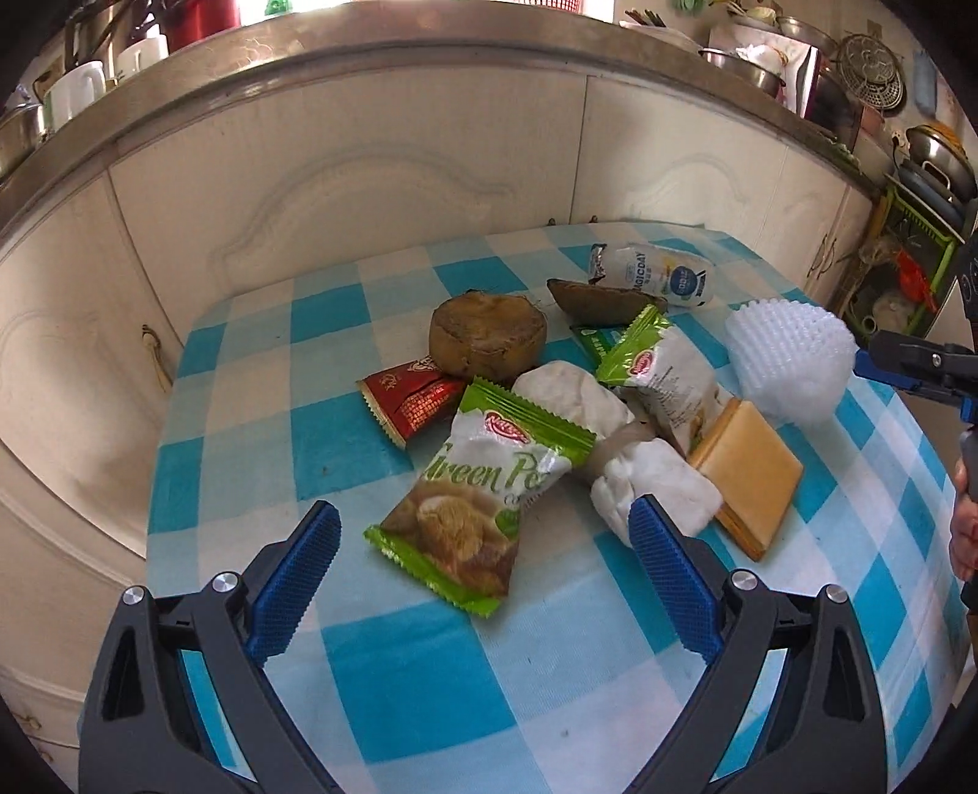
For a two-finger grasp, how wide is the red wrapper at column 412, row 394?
The real-world width of the red wrapper at column 412, row 394 is close to 1.5 inches.
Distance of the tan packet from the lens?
The camera is separated from the tan packet by 5.4 inches.
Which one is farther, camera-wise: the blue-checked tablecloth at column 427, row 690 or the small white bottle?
Between the blue-checked tablecloth and the small white bottle, the object deeper in the scene is the small white bottle.
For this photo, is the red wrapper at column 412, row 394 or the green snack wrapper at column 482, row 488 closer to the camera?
Depth-wise, of the red wrapper at column 412, row 394 and the green snack wrapper at column 482, row 488, the nearer is the green snack wrapper.
